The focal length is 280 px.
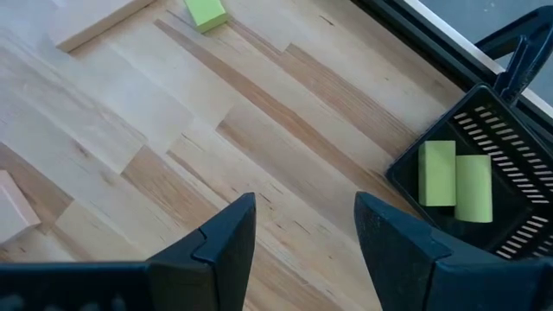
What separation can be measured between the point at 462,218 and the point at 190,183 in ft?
0.839

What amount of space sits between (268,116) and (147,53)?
0.132 metres

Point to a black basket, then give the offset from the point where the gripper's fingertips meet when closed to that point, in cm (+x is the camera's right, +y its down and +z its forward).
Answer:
(506,203), offset (21.3, 2.8, 16.7)

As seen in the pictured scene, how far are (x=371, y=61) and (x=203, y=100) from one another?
170 millimetres

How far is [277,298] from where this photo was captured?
26.9 centimetres

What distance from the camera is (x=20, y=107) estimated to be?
265mm

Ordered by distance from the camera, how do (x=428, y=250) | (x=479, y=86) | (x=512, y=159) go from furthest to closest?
(x=512, y=159), (x=479, y=86), (x=428, y=250)

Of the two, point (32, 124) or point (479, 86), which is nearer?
point (479, 86)

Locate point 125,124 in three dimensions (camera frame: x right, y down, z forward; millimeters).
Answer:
(-150, -31, 268)

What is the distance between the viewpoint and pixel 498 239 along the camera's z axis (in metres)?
0.272

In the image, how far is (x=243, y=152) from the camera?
27.1 cm

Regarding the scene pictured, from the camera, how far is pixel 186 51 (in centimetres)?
27.1

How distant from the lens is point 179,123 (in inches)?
10.62

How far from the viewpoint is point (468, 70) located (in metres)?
0.262

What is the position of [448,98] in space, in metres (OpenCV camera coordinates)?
(0.167, -0.059, 0.278)

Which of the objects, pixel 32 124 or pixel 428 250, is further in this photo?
pixel 32 124

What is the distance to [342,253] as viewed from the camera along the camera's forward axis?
273 mm

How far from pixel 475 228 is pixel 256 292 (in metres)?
0.225
